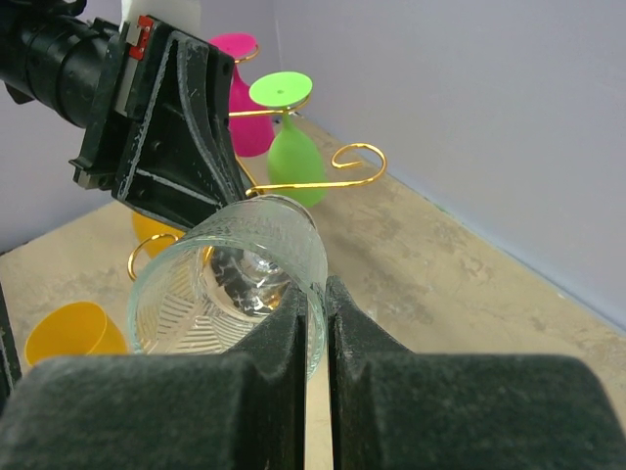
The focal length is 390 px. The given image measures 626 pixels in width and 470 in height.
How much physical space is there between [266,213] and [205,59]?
110mm

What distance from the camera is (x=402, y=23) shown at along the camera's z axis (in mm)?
600

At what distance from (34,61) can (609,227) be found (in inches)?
24.40

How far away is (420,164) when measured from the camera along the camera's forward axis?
2.374ft

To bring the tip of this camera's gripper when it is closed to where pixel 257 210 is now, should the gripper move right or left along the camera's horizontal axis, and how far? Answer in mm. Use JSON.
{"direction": "left", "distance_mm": 24}

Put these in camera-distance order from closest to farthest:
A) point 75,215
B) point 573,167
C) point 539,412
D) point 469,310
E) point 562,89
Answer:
1. point 539,412
2. point 562,89
3. point 573,167
4. point 469,310
5. point 75,215

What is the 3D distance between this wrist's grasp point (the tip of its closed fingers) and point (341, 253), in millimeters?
514

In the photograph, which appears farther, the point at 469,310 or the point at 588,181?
the point at 469,310

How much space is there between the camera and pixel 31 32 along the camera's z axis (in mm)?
213

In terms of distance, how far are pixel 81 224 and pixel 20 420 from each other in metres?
0.856

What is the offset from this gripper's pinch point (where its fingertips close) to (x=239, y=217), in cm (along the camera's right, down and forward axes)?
(-3.0, -2.4, -0.1)

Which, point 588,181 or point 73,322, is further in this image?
point 588,181

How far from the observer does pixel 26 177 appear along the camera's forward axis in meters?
0.713

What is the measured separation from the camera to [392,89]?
687mm

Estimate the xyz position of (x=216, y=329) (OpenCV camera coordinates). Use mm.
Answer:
(-45, 39, 166)

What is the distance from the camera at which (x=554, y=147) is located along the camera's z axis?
507mm

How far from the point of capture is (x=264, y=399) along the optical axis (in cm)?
4.5

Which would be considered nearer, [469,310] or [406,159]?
[469,310]

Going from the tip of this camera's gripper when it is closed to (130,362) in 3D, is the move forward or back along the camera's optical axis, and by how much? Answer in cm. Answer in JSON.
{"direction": "back", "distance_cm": 11.5}

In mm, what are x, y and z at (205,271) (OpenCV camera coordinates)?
(-50, 14, 169)

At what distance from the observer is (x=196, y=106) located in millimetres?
206

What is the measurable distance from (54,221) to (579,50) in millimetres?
937

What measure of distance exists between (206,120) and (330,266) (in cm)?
45.3

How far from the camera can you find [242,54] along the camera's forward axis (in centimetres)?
51.5

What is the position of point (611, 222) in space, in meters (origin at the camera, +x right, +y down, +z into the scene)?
(0.381, -0.023, 0.494)

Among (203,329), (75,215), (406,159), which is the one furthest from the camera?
(75,215)

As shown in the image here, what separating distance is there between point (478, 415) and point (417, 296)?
586 mm
